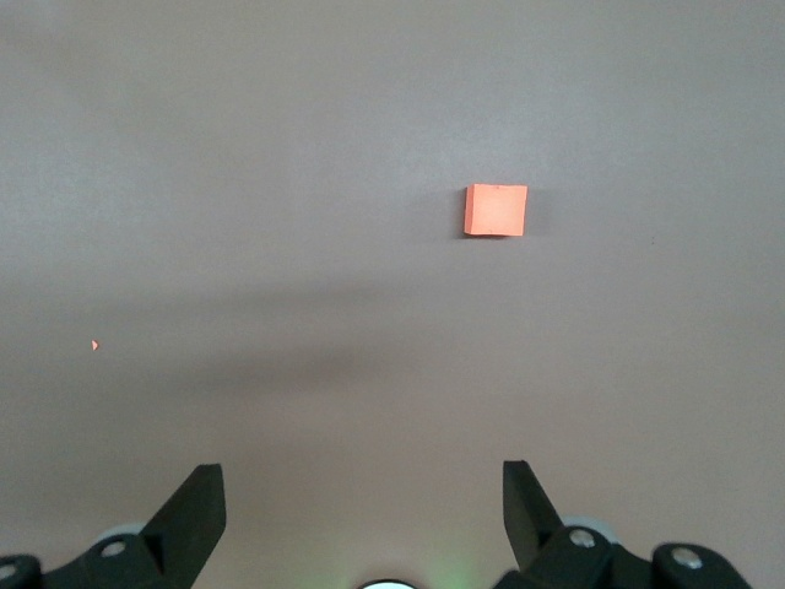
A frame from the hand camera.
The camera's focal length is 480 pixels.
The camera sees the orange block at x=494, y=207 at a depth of 57.0 cm.
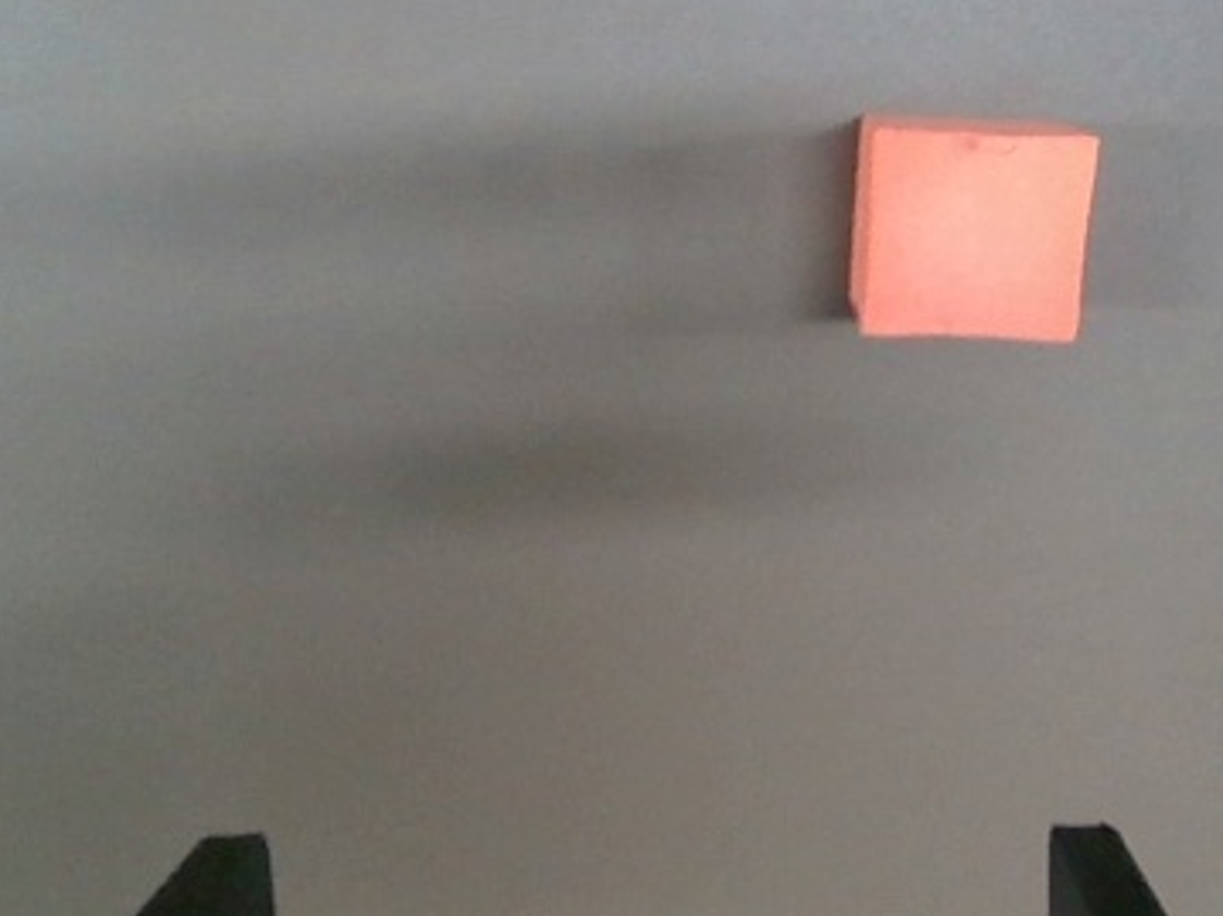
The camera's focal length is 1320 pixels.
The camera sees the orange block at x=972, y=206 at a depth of 37.5 cm.
